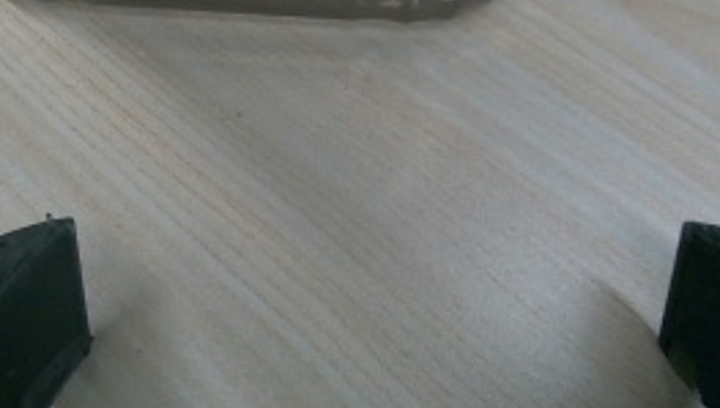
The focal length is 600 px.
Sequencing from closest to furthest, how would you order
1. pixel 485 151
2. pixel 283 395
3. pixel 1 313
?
pixel 1 313
pixel 283 395
pixel 485 151

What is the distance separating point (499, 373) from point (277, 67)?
7.3 centimetres

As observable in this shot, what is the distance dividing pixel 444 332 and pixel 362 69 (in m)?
0.06

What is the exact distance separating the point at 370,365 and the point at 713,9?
4.31 inches

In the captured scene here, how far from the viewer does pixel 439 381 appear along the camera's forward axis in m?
0.10

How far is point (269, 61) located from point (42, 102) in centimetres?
4.7

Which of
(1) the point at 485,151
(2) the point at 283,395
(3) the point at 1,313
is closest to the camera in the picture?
(3) the point at 1,313

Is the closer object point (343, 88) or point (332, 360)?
point (332, 360)

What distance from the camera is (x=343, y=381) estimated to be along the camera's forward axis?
0.10 meters

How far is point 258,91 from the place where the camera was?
0.392 feet

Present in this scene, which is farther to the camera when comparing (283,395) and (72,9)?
(72,9)

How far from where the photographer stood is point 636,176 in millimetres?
116

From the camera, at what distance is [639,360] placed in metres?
0.10

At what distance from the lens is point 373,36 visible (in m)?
0.13

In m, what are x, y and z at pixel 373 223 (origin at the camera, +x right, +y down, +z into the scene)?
(0.002, 0.003, 0.108)

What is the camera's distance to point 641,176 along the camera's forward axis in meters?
0.12

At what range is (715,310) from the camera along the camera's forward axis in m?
0.08

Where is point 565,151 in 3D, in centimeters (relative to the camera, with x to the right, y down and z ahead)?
(3.9, -1.0, 11.7)

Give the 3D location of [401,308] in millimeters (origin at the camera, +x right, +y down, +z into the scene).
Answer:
(7, 18, 102)

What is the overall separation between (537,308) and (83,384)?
7.6 centimetres

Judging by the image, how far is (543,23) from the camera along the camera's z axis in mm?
131
